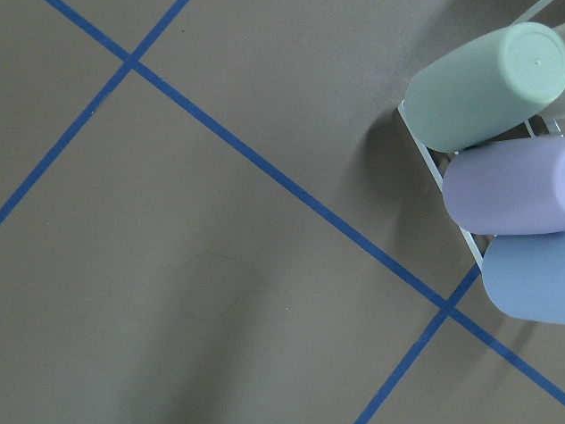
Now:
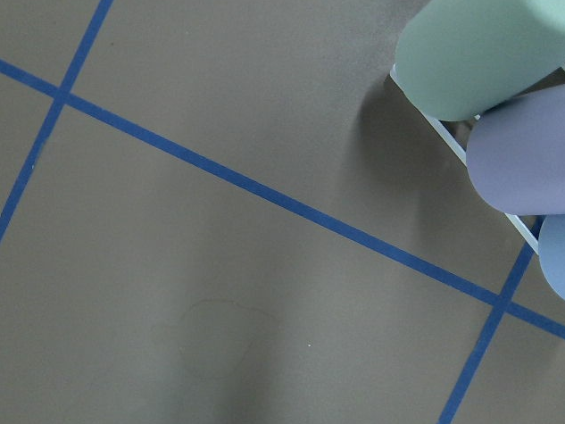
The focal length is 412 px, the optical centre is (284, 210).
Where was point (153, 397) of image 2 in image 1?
[147, 326]
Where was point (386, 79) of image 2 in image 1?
[393, 111]
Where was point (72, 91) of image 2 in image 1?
[141, 60]
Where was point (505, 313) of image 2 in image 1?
[448, 316]
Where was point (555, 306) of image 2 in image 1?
[488, 319]
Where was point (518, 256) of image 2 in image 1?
[467, 273]
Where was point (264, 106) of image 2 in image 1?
[294, 109]
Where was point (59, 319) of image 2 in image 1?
[82, 243]
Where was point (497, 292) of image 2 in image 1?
[446, 298]
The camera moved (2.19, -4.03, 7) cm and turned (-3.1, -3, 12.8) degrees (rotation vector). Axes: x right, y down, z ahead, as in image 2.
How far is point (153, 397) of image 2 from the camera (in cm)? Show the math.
Match in image 1: (147, 326)
Lens distortion: small
With the camera's turn undone = (147, 326) rotated by (3.1, 3, -12.8) degrees = (198, 325)
Parallax in y = 325 − 397 = -72 px
Pixels from centre = 325 − 210 = 115 px
Depth = (focal length × move down − pixels from centre × move ahead) / parallax = (412 × (-4.03) − 115 × 7) / (-72) = (-1660.36 − 805) / (-72) = -2465.36 / (-72) = 34.2 cm
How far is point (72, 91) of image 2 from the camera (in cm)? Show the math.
Match in image 1: (141, 60)
Lens distortion: small
With the camera's turn undone = (141, 60) rotated by (3.1, 3, -12.8) degrees = (130, 71)
Parallax in x = 130 − 72 = 58 px
Pixels from centre = 130 − 284 = -154 px
Depth = (focal length × move right − pixels from centre × move ahead) / parallax = (412 × 2.19 − (-154) × 7) / 58 = (902.28 − (-1078)) / 58 = 1980.28 / 58 = 34.1 cm
